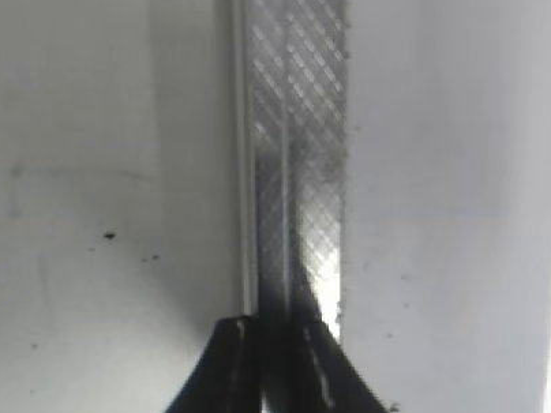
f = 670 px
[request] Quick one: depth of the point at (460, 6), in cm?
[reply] 11.6 cm
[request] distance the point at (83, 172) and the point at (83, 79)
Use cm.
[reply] 1.6 cm
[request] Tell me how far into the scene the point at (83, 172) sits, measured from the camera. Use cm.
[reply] 11.4 cm
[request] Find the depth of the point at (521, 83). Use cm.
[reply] 12.3 cm
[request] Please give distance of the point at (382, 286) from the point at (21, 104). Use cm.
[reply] 7.3 cm
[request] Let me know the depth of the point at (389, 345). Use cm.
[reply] 13.3 cm
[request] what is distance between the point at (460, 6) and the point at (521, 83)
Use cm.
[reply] 1.9 cm
